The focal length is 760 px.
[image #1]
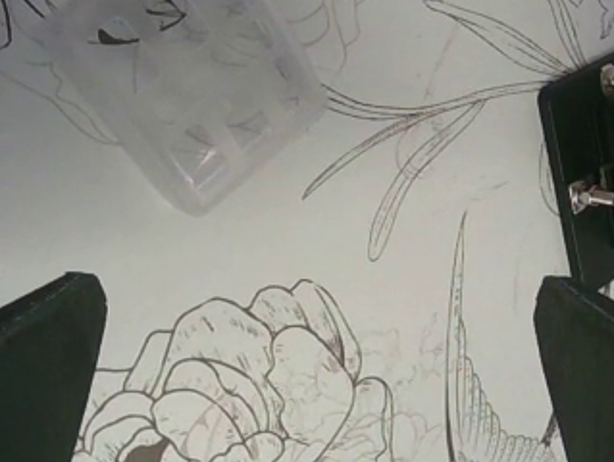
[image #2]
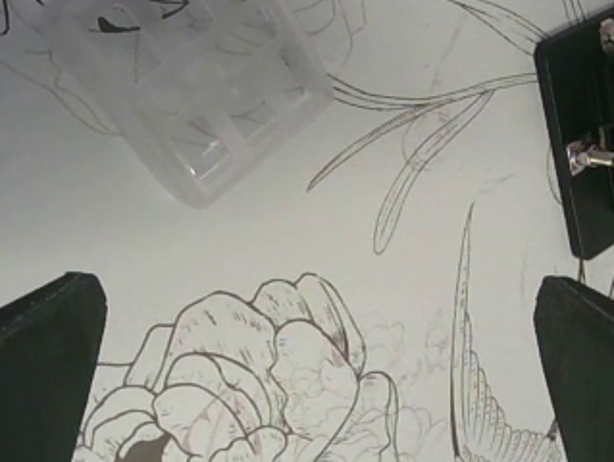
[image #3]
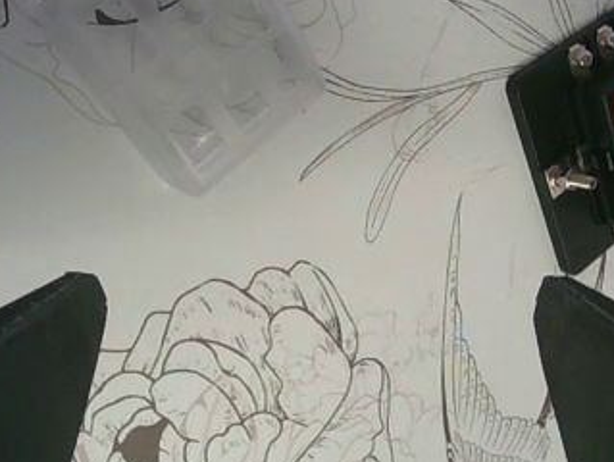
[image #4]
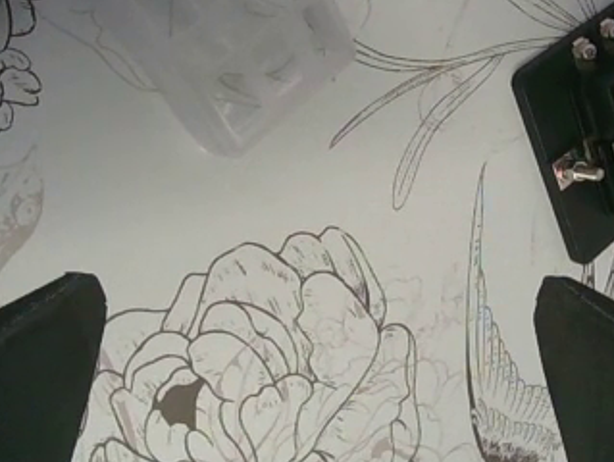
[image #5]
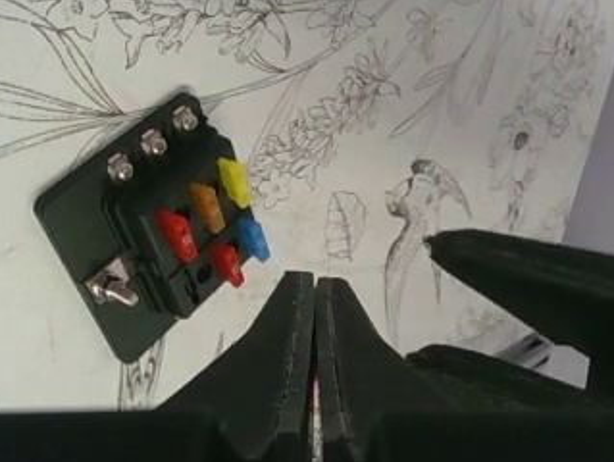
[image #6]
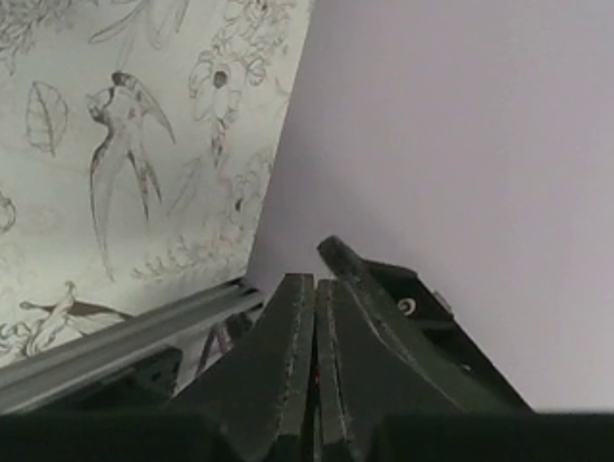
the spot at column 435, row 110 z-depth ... 74.0 cm.
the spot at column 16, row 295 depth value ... 45.3 cm.
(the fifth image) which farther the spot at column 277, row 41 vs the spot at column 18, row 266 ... The spot at column 277, row 41.
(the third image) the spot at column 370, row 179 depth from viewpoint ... 24.0 cm.
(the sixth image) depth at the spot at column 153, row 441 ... 3.4 cm.
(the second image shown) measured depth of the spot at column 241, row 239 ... 21.6 cm.
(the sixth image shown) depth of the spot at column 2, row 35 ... 37.6 cm.
